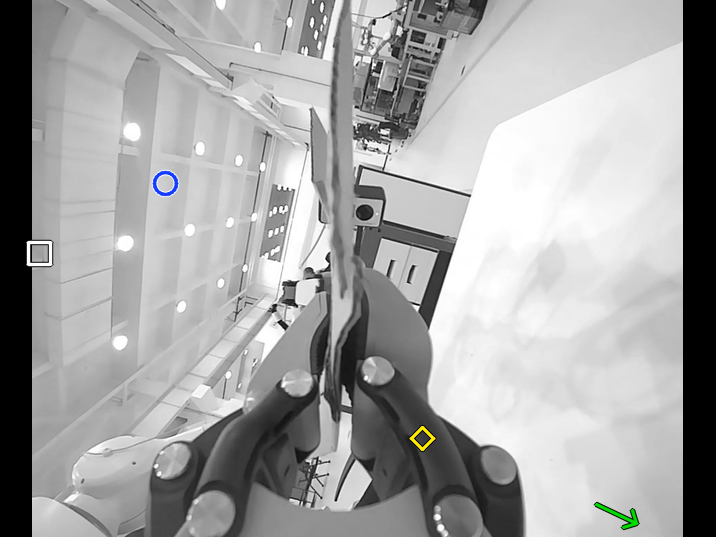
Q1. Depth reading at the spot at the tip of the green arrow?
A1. 0.17 m

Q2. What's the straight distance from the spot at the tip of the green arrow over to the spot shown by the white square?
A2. 5.45 m

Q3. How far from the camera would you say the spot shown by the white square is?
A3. 3.74 m

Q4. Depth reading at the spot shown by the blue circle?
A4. 4.91 m

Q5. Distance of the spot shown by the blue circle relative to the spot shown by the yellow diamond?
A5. 5.83 m

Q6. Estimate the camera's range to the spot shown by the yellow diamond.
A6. 0.07 m

